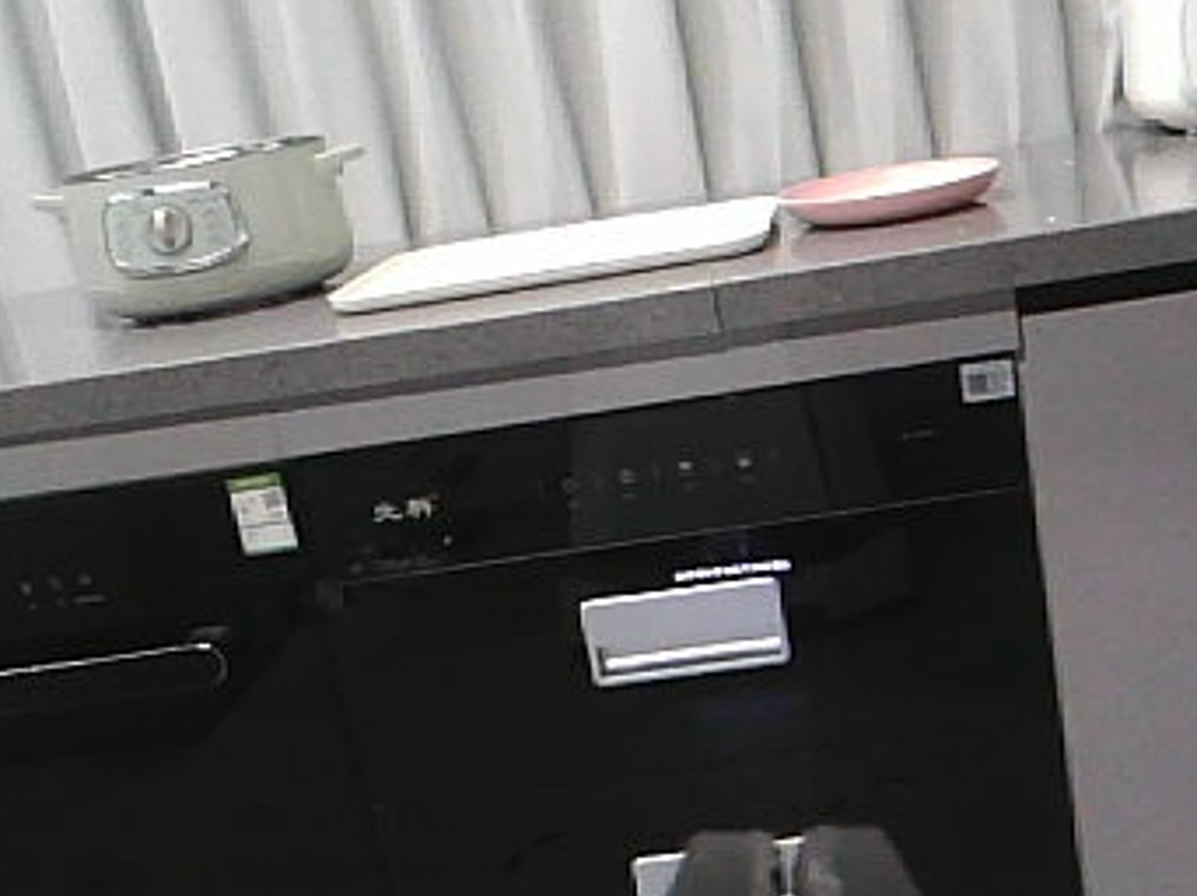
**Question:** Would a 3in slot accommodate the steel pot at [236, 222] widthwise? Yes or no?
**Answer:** no

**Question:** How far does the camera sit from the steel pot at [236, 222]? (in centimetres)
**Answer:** 153.4cm

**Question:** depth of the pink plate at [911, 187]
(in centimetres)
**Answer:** 145.2cm

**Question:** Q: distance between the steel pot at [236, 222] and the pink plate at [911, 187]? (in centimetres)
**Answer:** 59.6cm

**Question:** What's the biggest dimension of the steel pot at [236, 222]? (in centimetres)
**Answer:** 23.7cm

